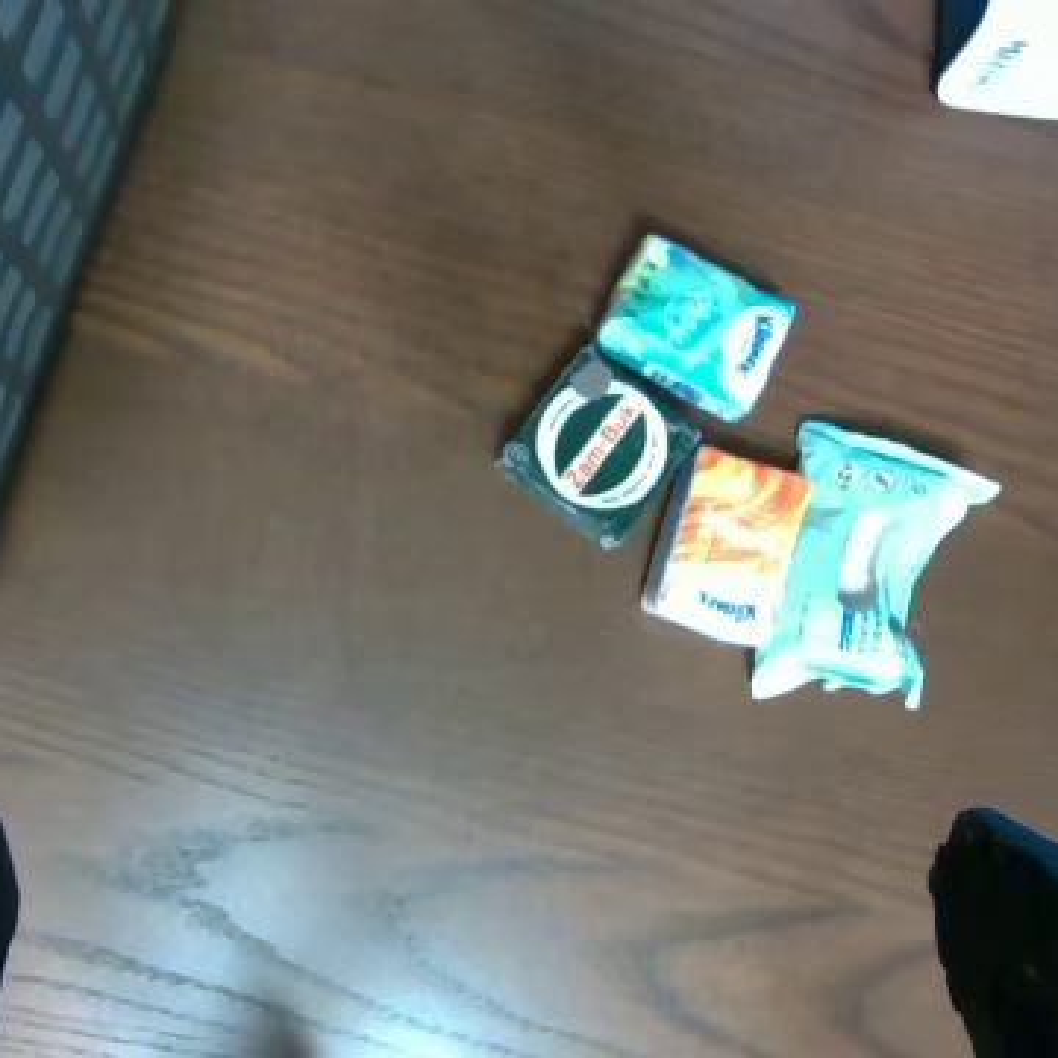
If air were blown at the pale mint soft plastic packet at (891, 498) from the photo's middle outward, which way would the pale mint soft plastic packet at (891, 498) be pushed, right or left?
right
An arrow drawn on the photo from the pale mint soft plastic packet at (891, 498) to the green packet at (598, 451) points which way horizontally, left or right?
left
